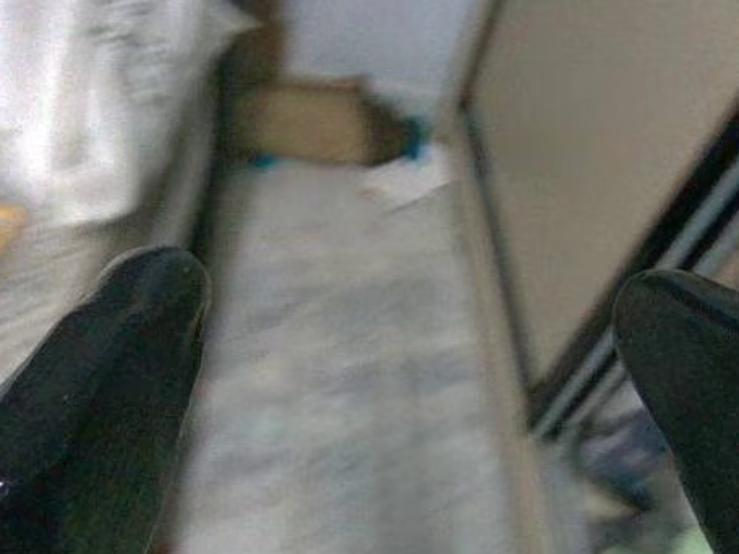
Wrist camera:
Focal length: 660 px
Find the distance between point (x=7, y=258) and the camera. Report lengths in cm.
54.3
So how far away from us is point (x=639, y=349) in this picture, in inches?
3.9
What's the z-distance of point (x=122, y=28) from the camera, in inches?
23.5
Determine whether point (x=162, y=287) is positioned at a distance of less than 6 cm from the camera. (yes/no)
no
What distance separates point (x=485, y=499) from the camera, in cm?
95.9
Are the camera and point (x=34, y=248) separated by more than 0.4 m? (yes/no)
yes
